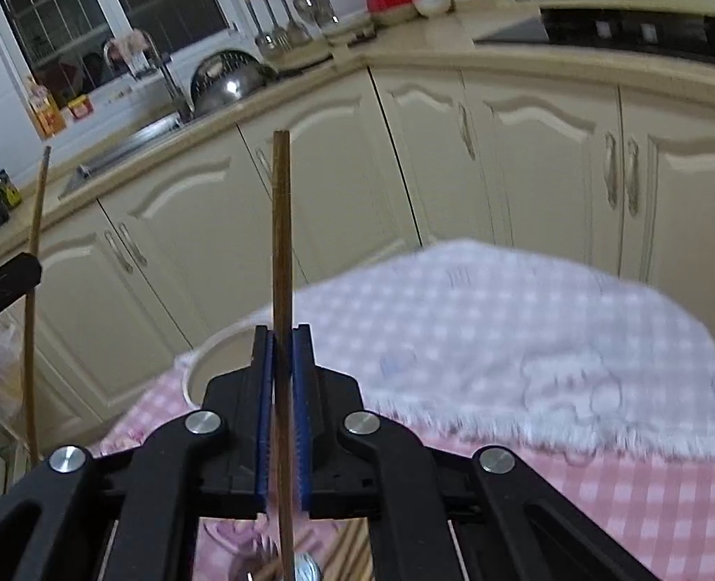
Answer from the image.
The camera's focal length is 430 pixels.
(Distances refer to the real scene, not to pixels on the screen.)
**How much distance lies between the spot at pixel (637, 216) and the spot at pixel (234, 477), point to point?**
Approximately 80.9 cm.

**How far does the camera sit from the spot at pixel (96, 259)?**
Approximately 103.6 cm.

**Would you say the spot at pixel (115, 404) or the spot at pixel (648, 198) is farther from the camera?**
The spot at pixel (115, 404).

**When you look at this picture and think about how far things are from the camera, which would you say is nearer, the spot at pixel (0, 53) or the spot at pixel (234, 477)?**
The spot at pixel (234, 477).

**Does the spot at pixel (234, 491) lie farther from the camera than the spot at pixel (637, 216)? True or false?**
False.

